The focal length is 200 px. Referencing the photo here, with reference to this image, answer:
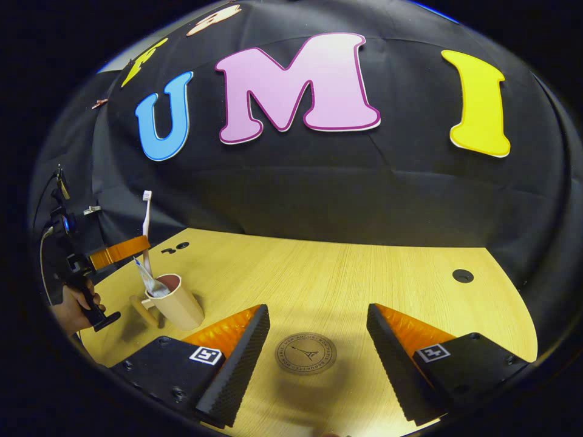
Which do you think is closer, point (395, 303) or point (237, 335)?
point (237, 335)

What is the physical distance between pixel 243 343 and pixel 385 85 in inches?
18.32

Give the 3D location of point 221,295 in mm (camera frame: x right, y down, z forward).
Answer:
(-157, 189, 381)

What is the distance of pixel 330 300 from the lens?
0.335 metres

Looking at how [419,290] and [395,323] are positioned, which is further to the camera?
[419,290]

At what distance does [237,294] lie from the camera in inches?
15.00

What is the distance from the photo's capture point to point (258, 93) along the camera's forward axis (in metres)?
0.342

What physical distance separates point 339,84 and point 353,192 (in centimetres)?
27.3

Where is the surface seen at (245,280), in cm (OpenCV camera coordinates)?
(-11.2, 16.3, 42.9)

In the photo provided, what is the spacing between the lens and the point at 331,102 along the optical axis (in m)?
0.319

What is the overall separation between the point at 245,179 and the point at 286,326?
1.313 feet

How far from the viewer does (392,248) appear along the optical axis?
1.501ft

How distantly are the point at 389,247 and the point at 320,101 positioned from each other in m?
0.434

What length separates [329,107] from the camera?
326 millimetres

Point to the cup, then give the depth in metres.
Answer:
[176, 300], 0.252 metres

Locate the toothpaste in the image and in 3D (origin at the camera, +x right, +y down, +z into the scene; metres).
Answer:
(149, 280), at (-0.243, 0.114, 0.248)

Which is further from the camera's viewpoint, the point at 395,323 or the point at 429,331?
the point at 395,323

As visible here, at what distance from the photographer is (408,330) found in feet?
0.276

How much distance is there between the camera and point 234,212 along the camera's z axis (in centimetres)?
59.6
